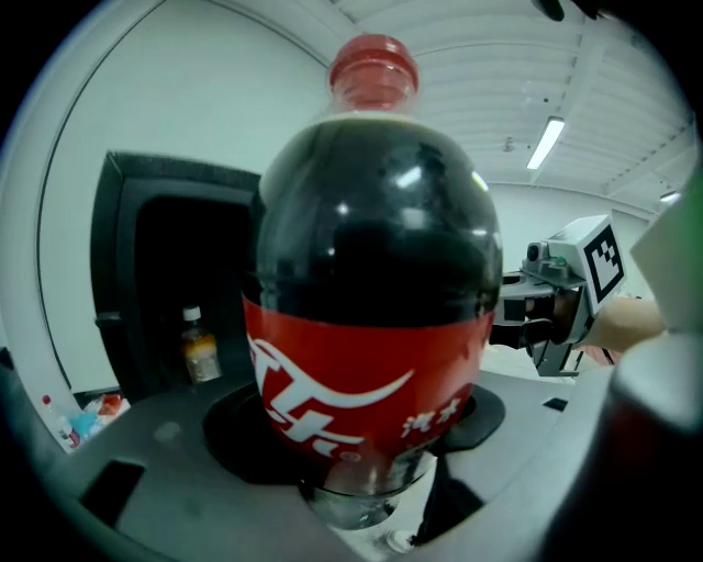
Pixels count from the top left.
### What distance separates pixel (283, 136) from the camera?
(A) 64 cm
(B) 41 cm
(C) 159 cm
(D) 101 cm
(A)

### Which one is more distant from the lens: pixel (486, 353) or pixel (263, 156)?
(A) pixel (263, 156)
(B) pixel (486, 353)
(B)

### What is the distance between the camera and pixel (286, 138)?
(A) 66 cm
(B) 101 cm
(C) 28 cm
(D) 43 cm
(A)

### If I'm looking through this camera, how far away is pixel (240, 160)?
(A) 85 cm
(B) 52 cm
(B)

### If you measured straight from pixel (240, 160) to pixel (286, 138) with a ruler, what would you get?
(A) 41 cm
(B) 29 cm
(B)

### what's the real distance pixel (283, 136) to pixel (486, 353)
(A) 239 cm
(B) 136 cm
(A)

